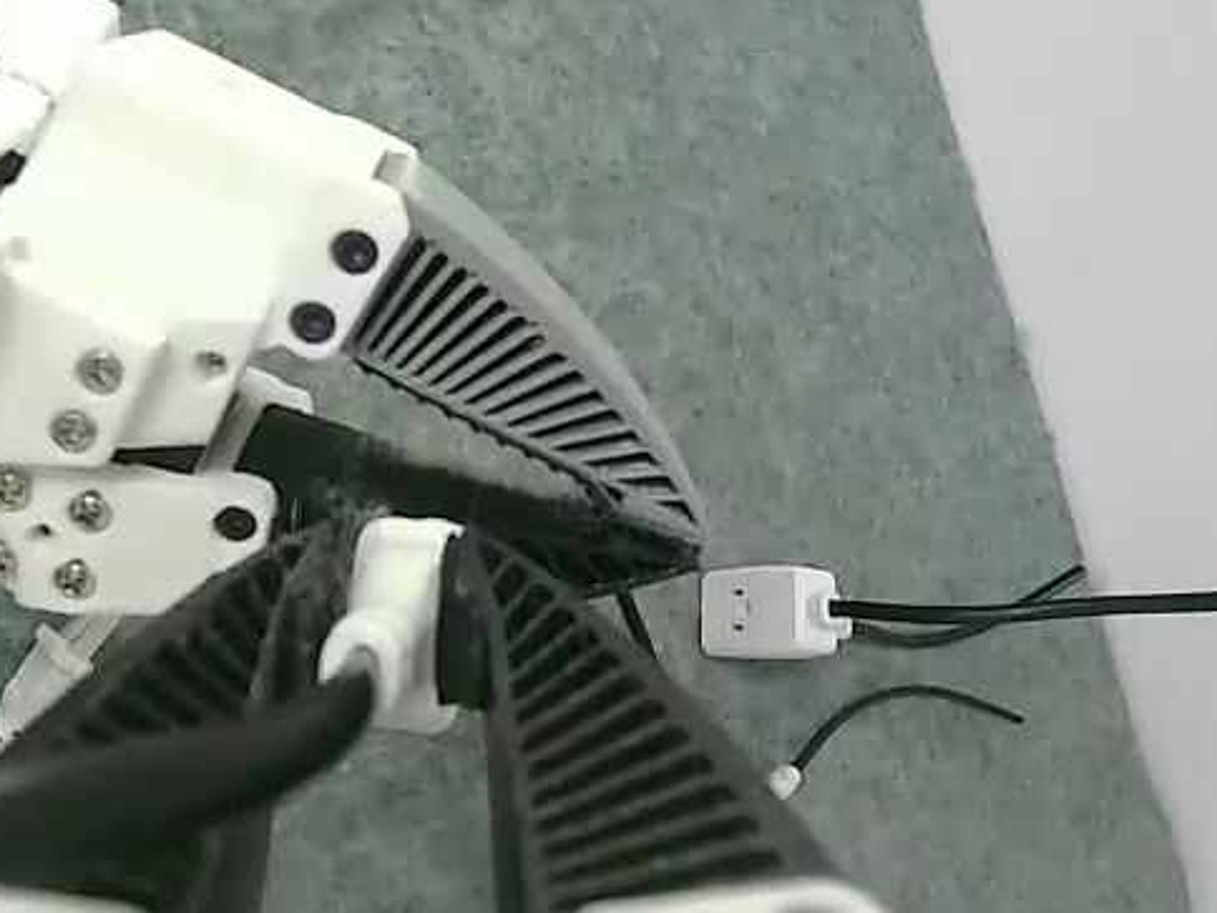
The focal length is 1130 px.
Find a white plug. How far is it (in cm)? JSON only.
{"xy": [758, 609], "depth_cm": 38.5}
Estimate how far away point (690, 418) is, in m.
0.428
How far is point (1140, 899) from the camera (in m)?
0.479
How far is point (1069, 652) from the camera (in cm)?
49.5
